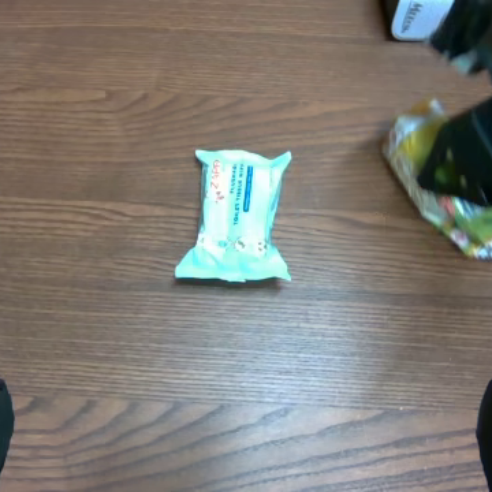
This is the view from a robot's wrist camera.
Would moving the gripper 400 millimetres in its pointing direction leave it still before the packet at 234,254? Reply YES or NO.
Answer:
NO
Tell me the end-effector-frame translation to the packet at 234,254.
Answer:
3 millimetres left, 83 millimetres down and 232 millimetres forward
